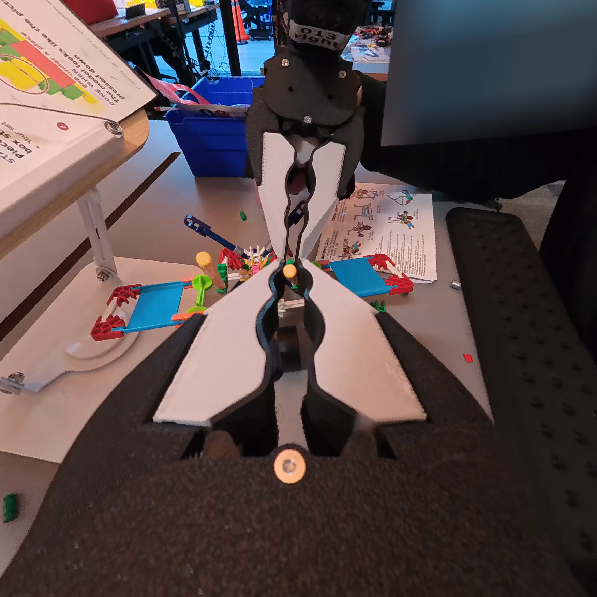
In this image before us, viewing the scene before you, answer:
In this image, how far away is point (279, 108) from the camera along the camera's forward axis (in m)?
0.20

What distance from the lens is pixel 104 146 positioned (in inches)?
7.81

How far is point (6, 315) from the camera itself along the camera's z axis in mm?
319

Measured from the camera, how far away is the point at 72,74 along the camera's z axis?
215mm

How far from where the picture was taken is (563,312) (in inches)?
11.22

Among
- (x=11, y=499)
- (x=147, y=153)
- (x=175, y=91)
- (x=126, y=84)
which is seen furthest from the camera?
(x=147, y=153)

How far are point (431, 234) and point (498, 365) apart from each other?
0.18 metres

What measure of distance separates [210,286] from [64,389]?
6.82 inches

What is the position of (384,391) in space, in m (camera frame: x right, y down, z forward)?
(0.022, 0.023, 0.070)

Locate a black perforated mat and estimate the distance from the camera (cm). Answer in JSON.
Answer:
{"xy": [536, 352], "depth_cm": 25.8}

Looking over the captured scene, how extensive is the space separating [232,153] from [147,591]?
0.51m

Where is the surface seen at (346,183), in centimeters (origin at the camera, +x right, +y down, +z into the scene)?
(3.8, -9.1, 21.4)

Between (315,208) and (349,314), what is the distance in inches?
5.56

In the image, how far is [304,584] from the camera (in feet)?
0.13

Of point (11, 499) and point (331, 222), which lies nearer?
point (11, 499)

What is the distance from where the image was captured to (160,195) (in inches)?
18.31

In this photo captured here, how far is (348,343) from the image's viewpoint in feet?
0.28

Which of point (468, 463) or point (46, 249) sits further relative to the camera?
point (46, 249)

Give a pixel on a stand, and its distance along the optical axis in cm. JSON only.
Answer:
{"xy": [92, 225], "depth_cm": 26.6}
